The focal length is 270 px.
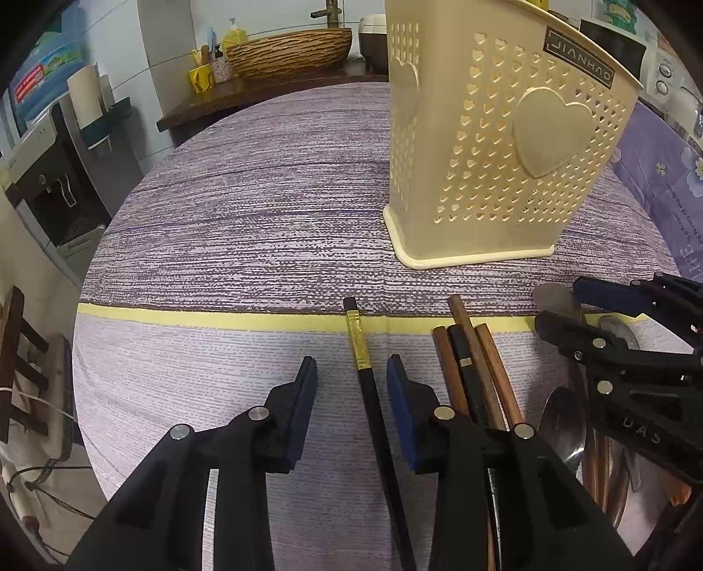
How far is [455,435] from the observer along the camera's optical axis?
0.063 meters

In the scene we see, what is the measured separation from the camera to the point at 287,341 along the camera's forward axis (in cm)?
13.6

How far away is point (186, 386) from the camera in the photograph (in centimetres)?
12.1

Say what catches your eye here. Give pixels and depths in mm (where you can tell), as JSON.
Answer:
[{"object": "water dispenser", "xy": [52, 176]}, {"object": "cream utensil holder", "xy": [496, 145], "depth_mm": 91}, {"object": "purple striped tablecloth", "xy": [263, 220], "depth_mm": 189}, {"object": "woven basket", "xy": [290, 51]}, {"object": "gold band", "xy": [359, 342]}]

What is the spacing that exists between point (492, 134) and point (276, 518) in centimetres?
19.1

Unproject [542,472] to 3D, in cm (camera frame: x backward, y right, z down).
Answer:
(-4.6, 5.0, 4.7)

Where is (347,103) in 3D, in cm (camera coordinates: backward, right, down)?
(-34.2, -0.8, -29.7)

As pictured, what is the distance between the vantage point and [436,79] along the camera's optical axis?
0.224 feet

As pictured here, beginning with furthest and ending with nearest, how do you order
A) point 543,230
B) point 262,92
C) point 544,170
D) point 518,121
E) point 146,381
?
point 262,92 > point 543,230 > point 146,381 > point 544,170 > point 518,121

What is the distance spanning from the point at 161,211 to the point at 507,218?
0.292 metres

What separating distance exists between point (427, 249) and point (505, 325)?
64 mm

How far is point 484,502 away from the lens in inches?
1.55

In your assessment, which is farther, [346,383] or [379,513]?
[346,383]

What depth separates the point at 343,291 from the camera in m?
0.152

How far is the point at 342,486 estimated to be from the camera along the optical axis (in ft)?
0.317

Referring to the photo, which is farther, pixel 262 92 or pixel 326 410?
pixel 262 92

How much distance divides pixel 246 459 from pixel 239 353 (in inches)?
3.40

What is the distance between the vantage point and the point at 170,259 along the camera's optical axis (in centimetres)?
17.2
